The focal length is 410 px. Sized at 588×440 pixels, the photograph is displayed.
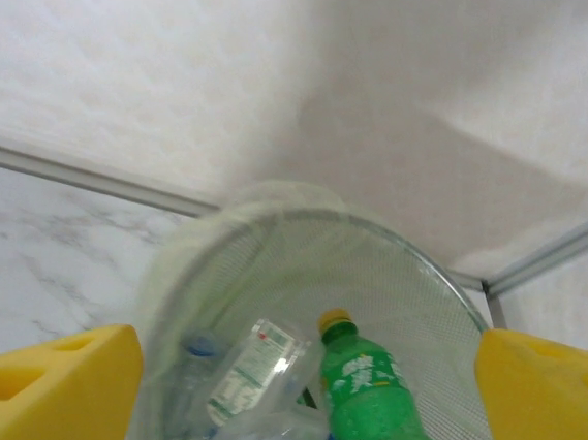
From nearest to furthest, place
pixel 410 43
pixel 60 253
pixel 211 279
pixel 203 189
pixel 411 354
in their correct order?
1. pixel 211 279
2. pixel 411 354
3. pixel 410 43
4. pixel 60 253
5. pixel 203 189

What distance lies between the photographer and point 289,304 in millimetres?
397

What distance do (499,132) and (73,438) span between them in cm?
53.7

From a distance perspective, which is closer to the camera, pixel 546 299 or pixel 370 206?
pixel 370 206

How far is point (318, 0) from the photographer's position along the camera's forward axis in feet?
1.215

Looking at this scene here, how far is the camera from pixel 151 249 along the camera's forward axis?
0.538m

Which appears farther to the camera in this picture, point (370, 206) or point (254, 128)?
point (370, 206)

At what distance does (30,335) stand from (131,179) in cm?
23.9

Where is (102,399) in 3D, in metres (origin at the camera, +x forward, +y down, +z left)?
(0.081, 0.036, 0.038)

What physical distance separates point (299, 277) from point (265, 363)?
3.49 inches

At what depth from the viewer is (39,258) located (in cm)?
47.4

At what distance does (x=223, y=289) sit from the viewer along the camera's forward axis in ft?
1.017

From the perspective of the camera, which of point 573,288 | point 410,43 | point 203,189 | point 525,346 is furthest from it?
point 573,288

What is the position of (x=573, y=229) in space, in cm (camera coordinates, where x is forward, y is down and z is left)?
(66.6, 1.7, -47.2)

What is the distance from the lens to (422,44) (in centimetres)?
40.2

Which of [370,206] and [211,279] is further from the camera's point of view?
[370,206]

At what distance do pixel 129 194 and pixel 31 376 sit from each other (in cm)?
53.6

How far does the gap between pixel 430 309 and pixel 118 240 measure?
394mm

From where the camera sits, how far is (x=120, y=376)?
0.286 feet

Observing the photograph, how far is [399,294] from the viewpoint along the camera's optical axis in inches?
13.77

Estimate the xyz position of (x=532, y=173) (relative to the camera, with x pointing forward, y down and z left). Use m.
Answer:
(0.555, -0.066, -0.335)

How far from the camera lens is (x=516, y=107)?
0.463 metres

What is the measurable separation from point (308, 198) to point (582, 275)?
23.99 inches
